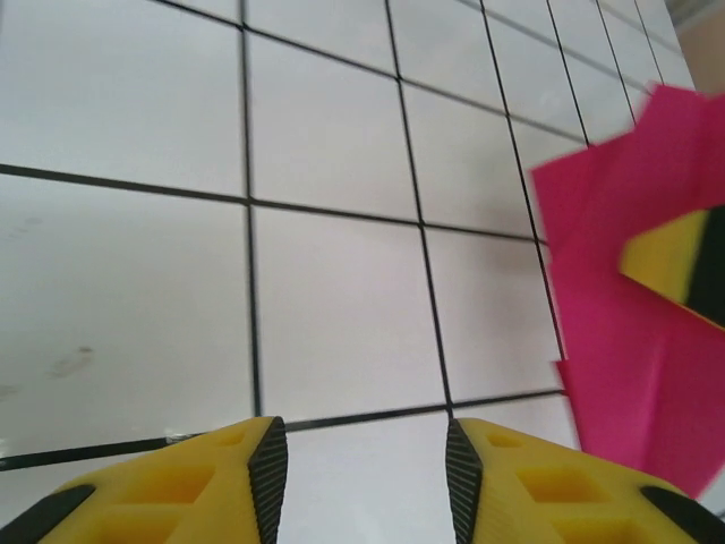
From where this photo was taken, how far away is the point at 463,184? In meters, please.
0.285 meters
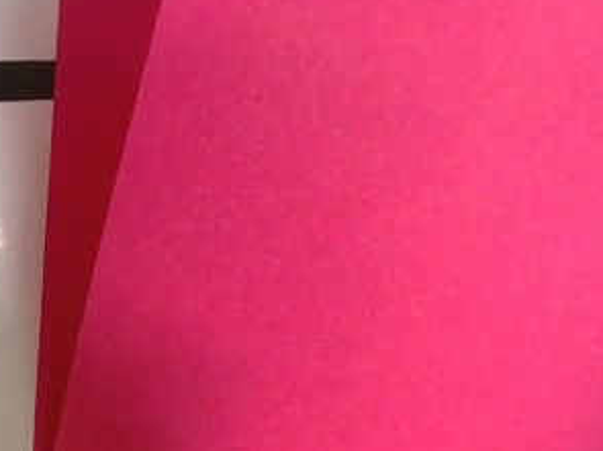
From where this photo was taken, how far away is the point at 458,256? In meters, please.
0.097 meters
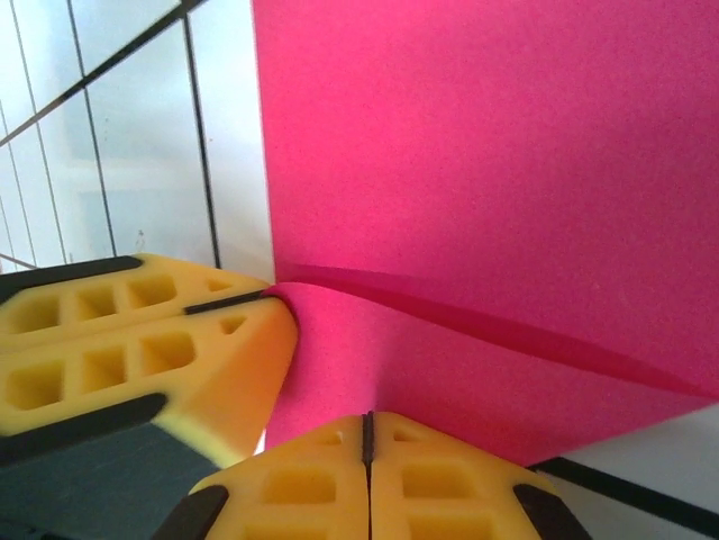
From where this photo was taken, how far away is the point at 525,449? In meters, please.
0.073 meters
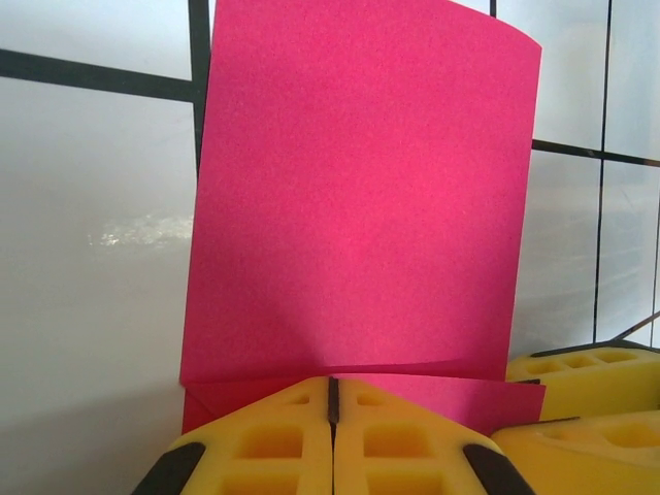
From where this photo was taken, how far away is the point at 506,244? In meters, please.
0.147 meters
